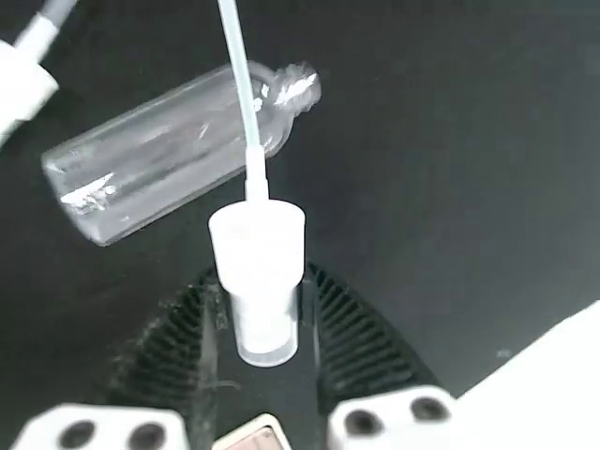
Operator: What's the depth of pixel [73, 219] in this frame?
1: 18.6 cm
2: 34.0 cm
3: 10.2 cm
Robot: 1
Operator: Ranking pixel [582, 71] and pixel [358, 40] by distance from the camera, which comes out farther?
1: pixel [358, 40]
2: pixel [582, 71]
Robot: 2
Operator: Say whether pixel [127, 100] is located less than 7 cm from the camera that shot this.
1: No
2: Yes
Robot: 1
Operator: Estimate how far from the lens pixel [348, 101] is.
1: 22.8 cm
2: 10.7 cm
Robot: 1
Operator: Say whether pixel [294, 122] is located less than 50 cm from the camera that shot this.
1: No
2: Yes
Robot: 2
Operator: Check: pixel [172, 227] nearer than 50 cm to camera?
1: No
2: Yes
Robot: 2
